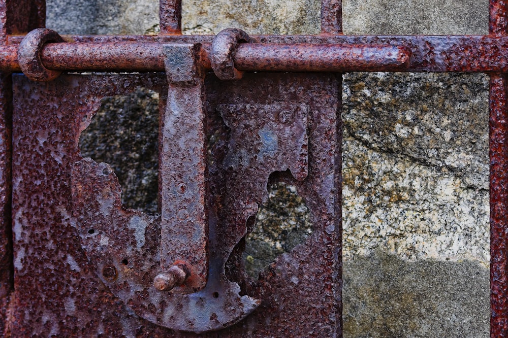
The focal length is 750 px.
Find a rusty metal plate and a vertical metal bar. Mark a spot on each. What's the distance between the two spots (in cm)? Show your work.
Rusty metal plate: at (136, 238), depth ≈ 48.9 cm
Vertical metal bar: at (183, 167), depth ≈ 45.8 cm
Gap across the image ≈ 5.7 cm
Depth gap = 48.9 - 45.8 = 3.1 cm
Distance = √(gap across the image² + depth gap²) = √(5.7² + 3.1²) = 6.5 cm
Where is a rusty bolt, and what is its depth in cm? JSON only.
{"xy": [171, 277], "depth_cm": 43.9}
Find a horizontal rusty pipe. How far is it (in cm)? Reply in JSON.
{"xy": [243, 57], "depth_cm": 44.6}
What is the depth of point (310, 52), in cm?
44.2
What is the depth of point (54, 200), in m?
0.508
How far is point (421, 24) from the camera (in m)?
0.556
